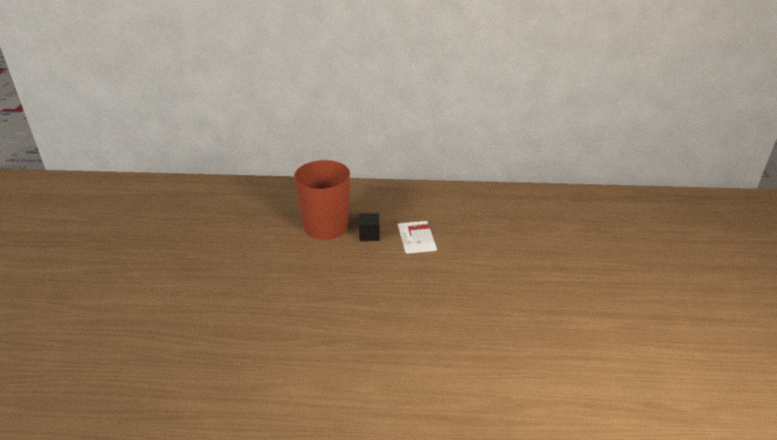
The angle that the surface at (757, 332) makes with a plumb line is 90°.
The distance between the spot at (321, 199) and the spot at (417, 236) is 0.184 m.
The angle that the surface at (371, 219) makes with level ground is 0°.
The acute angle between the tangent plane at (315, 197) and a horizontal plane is 86°.
